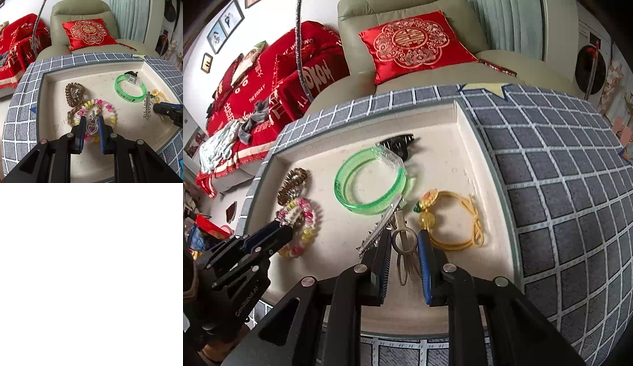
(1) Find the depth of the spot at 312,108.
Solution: Approximately 47.3 centimetres
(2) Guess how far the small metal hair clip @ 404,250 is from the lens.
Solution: Approximately 12.5 centimetres
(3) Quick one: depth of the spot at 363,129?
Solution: Approximately 20.4 centimetres
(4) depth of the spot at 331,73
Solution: Approximately 84.0 centimetres
